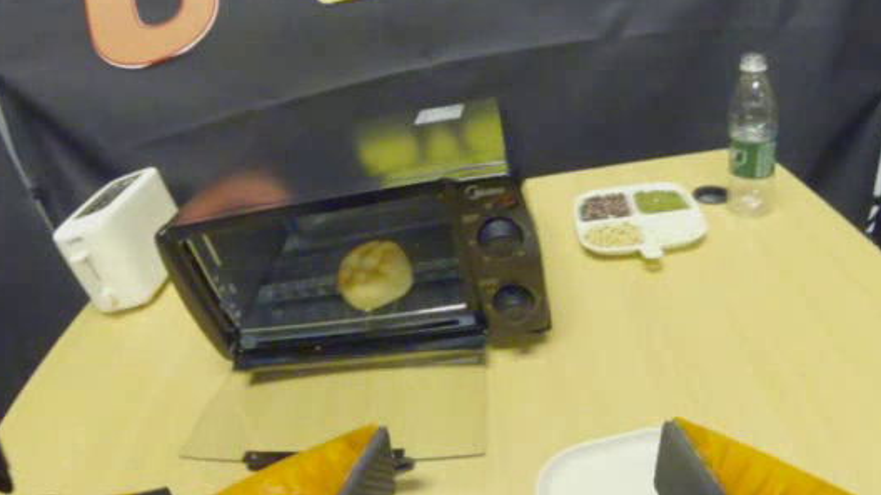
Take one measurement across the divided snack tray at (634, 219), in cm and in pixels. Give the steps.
Physical size ≈ 15.9 cm
Edge pixels: (576, 227), (704, 216)
Size in pixels = √((704 - 576)² + (227 - 216)²) = 128 px
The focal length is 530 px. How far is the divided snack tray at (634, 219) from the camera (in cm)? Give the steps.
Distance = focal length × physical size / size in pixels = 530 × 15.9 / 128 = 65.8 cm
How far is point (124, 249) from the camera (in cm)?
60.0
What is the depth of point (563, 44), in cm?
88.7
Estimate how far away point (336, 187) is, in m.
0.427
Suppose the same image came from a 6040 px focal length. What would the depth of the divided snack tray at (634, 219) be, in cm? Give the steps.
Distance = focal length × physical size / size in pixels = 6040 × 15.9 / 128 = 750.3 cm
